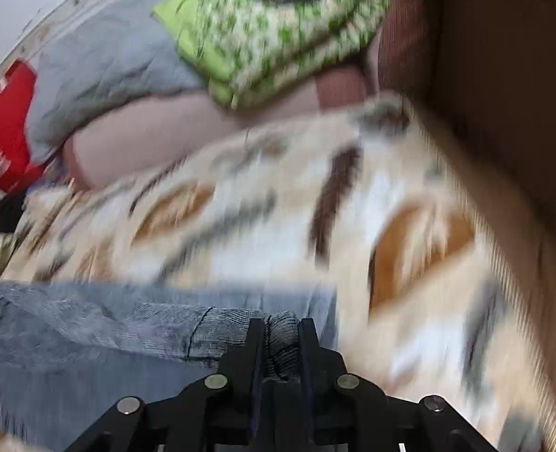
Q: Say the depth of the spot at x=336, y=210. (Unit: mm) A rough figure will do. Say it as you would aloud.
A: three hundred fifty-six millimetres
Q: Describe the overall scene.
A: A black gripper in the foreground is pinching a piece of dark grey-blue fabric with visible stitching. Behind it is a seat covered in a cream cloth with brown and grey leaf shapes. Cushions and fabrics in pinkish brown, grey, red and green sit along the back.
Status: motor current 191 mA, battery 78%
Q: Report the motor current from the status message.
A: 191 mA
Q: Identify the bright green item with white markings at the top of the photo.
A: It is a piece of patterned fabric, possibly a cushion or a folded cloth.
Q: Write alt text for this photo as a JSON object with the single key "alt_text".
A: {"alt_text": "A black gripper holding up dark grey-blue fabric in front of a sofa covered with a leaf-patterned cloth"}
